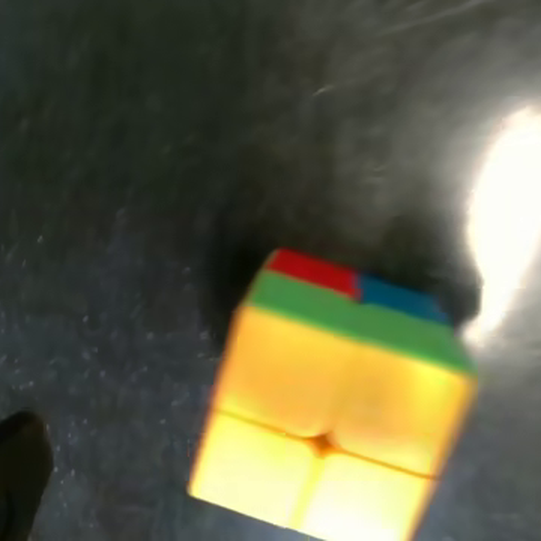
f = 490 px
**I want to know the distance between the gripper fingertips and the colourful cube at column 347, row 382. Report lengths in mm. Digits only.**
16

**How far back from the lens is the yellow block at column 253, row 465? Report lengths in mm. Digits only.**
109

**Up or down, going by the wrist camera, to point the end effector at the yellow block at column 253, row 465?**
down

